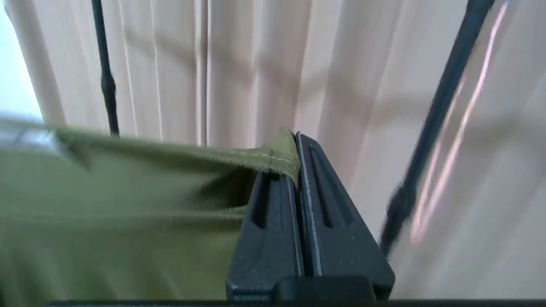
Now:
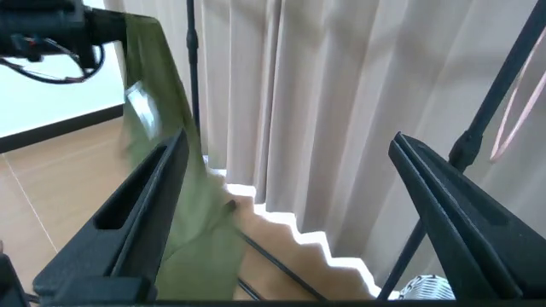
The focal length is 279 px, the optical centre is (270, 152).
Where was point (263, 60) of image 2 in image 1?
[194, 99]
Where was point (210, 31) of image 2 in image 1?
[135, 68]
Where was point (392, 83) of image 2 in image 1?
[326, 123]
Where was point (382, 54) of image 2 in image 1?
[314, 94]
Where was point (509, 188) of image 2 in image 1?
[447, 223]
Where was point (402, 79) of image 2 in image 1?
[336, 120]
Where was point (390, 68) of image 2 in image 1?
[323, 108]
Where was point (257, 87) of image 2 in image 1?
[190, 128]
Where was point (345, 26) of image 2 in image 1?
[275, 67]
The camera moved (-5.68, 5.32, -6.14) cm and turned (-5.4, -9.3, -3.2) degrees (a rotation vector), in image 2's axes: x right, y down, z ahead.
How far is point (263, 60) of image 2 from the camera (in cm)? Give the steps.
Match in image 1: (194, 99)
Lens distortion: small
Without the rotation = (194, 99) rotated by (5.4, 9.3, 3.2) degrees = (244, 70)
Parallax in x = 244 - 263 = -19 px
Pixels from centre = 244 - 270 = -26 px
Depth = (focal length × move right - pixels from centre × move ahead) / parallax = (279 × (-5.68) - (-26) × (-6.14)) / (-19) = (-1584.72 - 159.64) / (-19) = -1744.36 / (-19) = 91.8 cm
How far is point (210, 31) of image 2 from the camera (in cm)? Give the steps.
Match in image 1: (135, 68)
Lens distortion: small
Without the rotation = (135, 68) rotated by (5.4, 9.3, 3.2) degrees = (189, 38)
Parallax in x = 189 - 210 = -21 px
Pixels from centre = 189 - 270 = -81 px
Depth = (focal length × move right - pixels from centre × move ahead) / parallax = (279 × (-5.68) - (-81) × (-6.14)) / (-21) = (-1584.72 - 497.34) / (-21) = -2082.06 / (-21) = 99.1 cm
